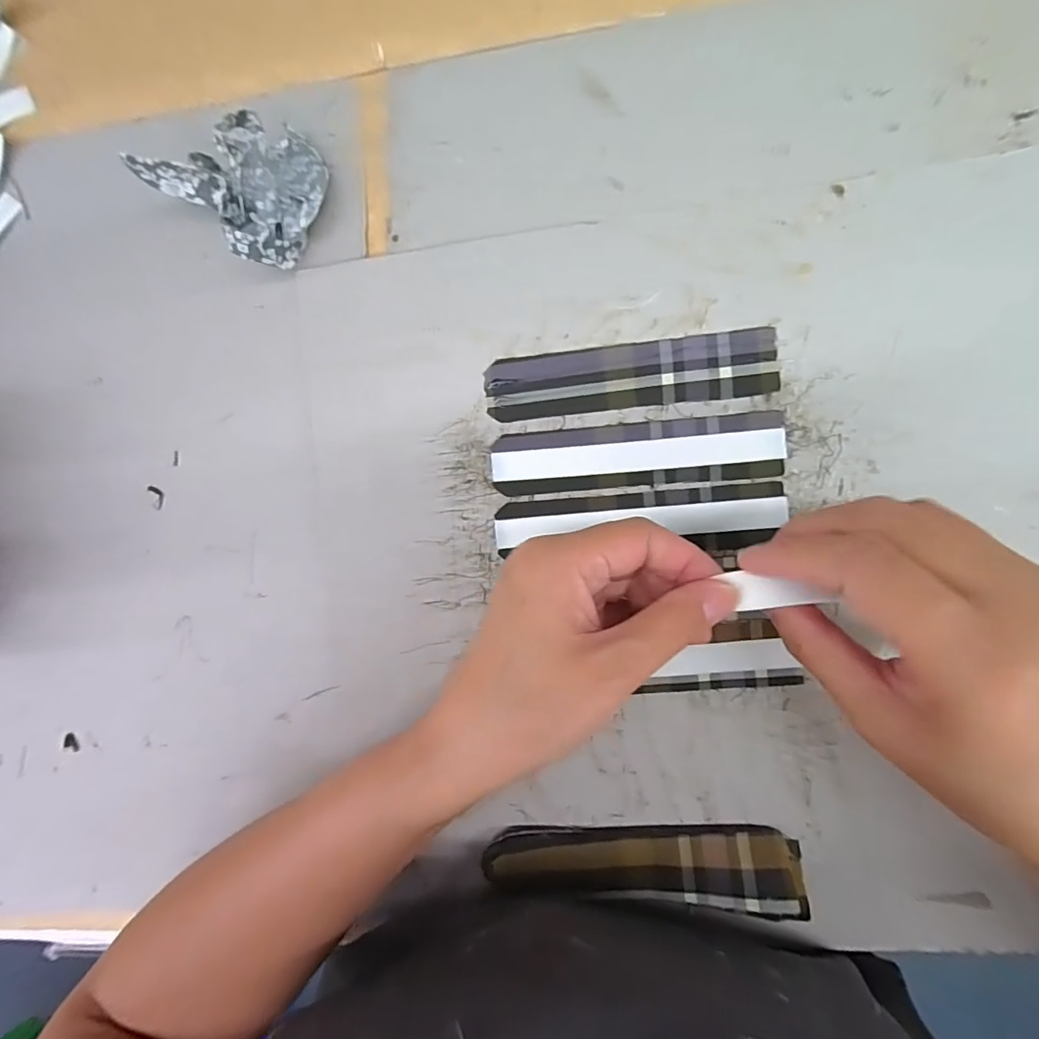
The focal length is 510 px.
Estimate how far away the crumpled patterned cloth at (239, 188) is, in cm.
25.3
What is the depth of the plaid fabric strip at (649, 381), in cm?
25.6
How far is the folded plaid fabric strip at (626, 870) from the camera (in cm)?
25.5
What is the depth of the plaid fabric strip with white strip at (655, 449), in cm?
26.1
